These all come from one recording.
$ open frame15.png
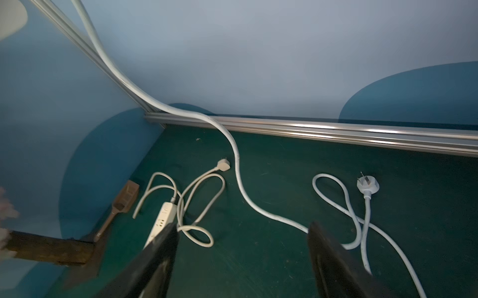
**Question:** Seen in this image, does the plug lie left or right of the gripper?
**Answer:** right

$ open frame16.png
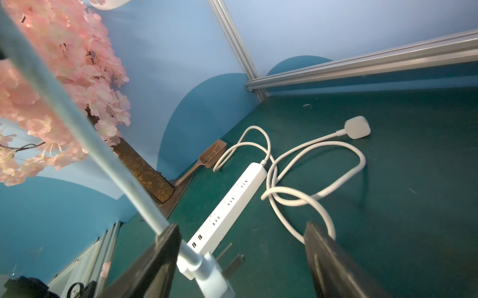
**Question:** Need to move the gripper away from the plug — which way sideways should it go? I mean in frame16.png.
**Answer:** left

